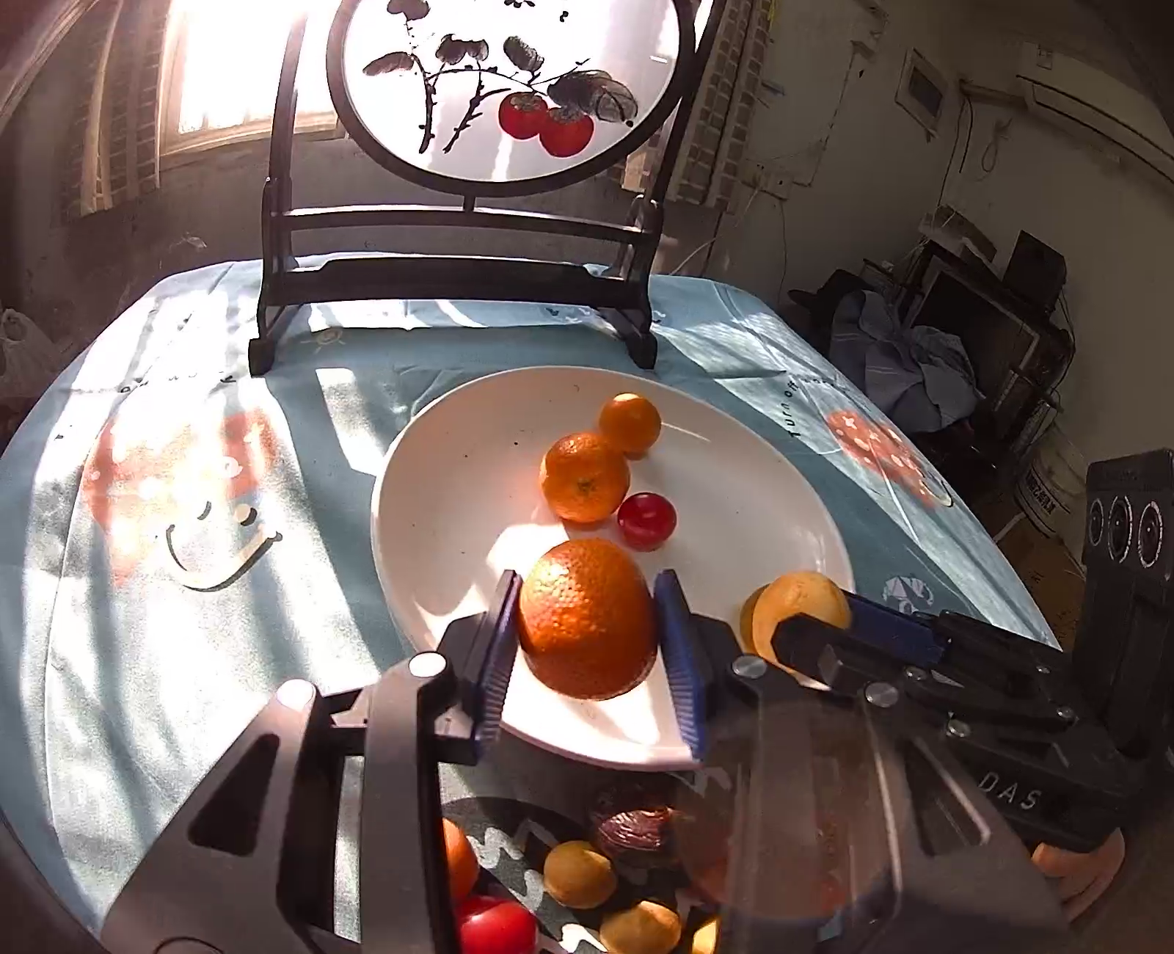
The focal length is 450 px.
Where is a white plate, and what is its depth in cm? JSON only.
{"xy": [458, 508], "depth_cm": 22.8}
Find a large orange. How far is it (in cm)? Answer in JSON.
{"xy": [588, 634], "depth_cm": 9.8}
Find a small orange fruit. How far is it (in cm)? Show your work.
Location: (585, 478)
Edges: (551, 446), (615, 510)
Size in pixels = √((615 - 551)² + (510 - 446)²) = 91 px
Actual size ≈ 4.5 cm
Depth = focal length × actual size / size in pixels = 450 × 4.5 / 91 = 22.3 cm
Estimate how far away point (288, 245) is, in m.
0.305
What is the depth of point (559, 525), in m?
0.237
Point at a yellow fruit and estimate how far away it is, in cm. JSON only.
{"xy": [805, 591], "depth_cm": 13.2}
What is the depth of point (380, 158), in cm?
28.5
